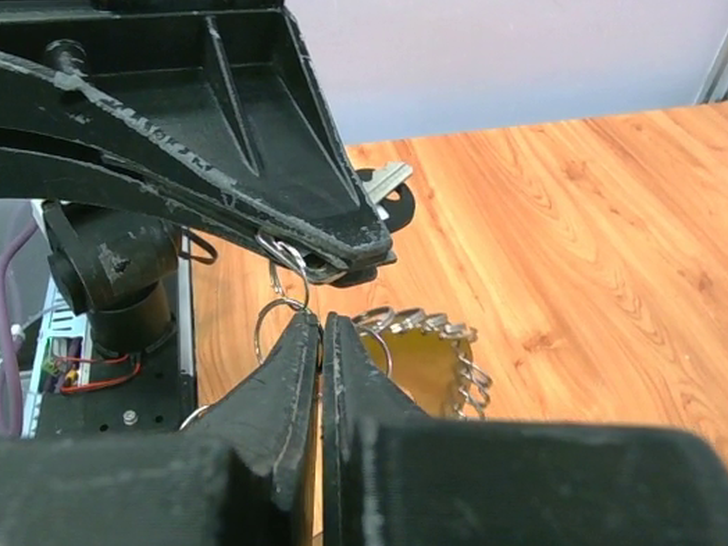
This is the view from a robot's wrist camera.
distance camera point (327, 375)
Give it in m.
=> about 0.102 m
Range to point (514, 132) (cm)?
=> about 73.7 cm
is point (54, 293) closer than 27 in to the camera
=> yes
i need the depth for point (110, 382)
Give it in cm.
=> about 45.2 cm
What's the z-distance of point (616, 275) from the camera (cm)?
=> about 56.8 cm
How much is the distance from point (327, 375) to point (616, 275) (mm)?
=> about 524 mm
